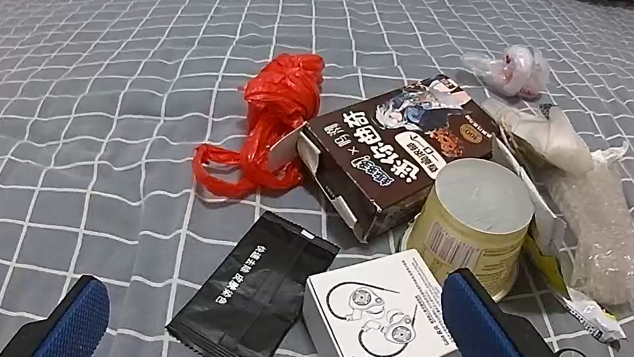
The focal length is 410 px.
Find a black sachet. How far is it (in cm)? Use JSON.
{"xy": [253, 297], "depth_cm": 24.0}
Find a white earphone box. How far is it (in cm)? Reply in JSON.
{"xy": [378, 327], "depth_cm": 19.3}
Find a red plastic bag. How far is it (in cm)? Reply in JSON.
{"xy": [270, 123], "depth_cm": 30.9}
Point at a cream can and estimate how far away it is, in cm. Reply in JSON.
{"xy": [478, 223], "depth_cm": 20.4}
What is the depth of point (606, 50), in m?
0.553
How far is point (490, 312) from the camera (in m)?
0.085
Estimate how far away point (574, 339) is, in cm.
20.0
